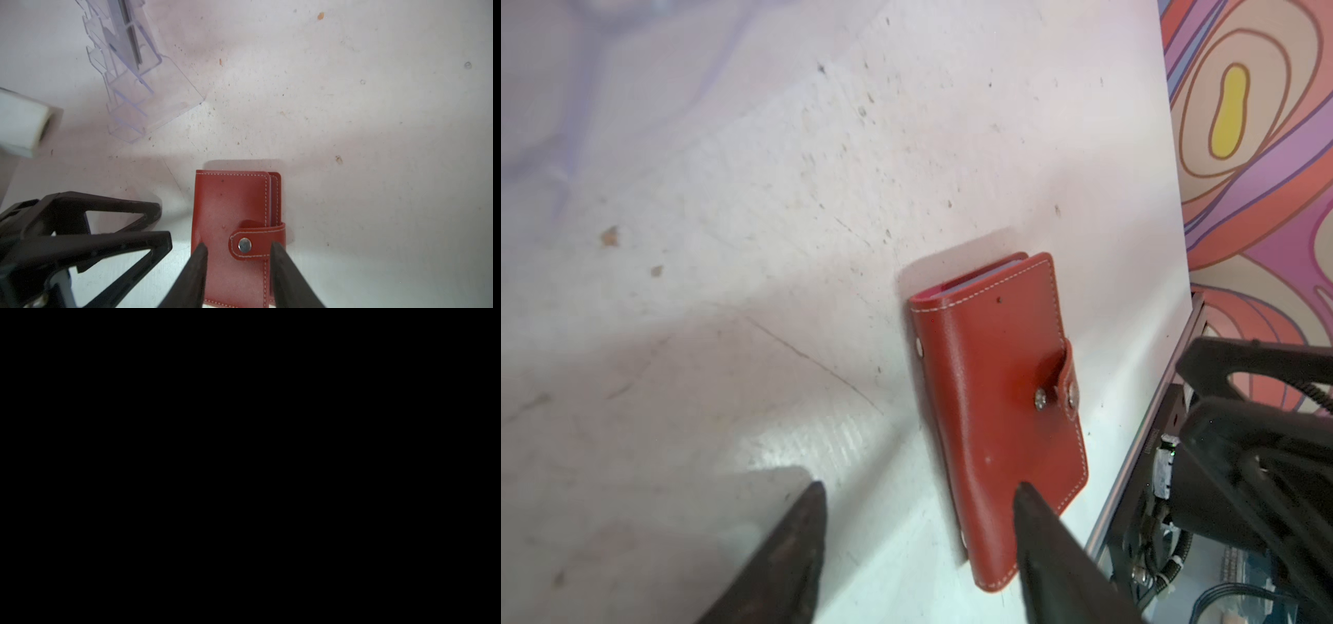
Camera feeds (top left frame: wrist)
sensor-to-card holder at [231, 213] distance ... 14 cm
